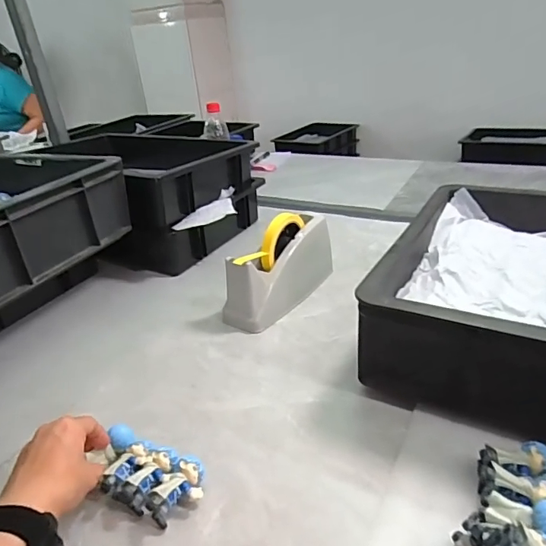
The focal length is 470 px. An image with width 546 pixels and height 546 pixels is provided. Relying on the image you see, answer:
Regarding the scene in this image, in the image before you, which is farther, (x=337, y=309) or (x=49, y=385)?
(x=337, y=309)

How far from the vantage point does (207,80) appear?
2657 millimetres

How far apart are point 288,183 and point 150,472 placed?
893 mm

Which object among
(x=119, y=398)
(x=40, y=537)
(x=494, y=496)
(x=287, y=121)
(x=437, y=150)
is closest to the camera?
(x=40, y=537)

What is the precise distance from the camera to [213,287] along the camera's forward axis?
772 millimetres

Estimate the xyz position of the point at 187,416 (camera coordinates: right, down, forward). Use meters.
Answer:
(-0.095, 0.159, 0.518)

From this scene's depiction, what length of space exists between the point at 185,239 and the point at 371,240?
13.66 inches

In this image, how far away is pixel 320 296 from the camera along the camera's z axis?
72.1cm

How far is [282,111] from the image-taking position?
2.70 meters

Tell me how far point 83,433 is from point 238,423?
16.2cm

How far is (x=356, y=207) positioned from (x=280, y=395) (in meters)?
0.61

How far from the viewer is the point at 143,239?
77.7 cm

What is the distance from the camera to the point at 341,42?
2.56 m

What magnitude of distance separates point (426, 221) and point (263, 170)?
2.357 feet

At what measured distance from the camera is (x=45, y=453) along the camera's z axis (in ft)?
1.23

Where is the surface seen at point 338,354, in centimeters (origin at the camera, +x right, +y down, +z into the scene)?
(8.3, 10.3, 58.9)

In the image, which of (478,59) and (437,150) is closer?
(478,59)

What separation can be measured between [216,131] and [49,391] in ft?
2.43

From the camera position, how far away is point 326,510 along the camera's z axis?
407 mm

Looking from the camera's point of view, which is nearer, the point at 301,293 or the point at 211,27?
the point at 301,293

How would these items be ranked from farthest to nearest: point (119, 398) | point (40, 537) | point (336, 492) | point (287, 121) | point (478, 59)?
point (287, 121)
point (478, 59)
point (119, 398)
point (336, 492)
point (40, 537)

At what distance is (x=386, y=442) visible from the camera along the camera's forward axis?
0.46 metres

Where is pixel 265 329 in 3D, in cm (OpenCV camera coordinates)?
(-1.1, 7.9, 64.9)
